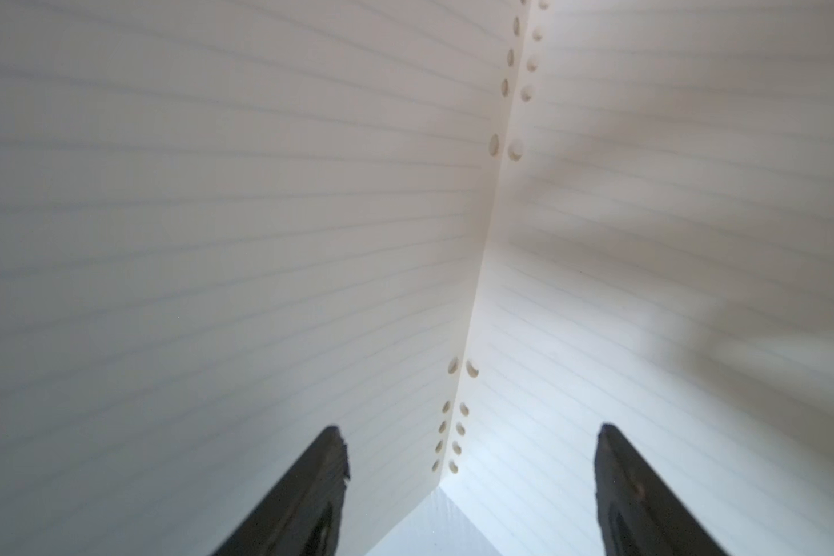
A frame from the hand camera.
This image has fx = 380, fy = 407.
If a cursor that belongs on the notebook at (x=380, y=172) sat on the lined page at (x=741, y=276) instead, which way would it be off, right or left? Right
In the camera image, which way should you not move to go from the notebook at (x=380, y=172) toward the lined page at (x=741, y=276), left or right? Left
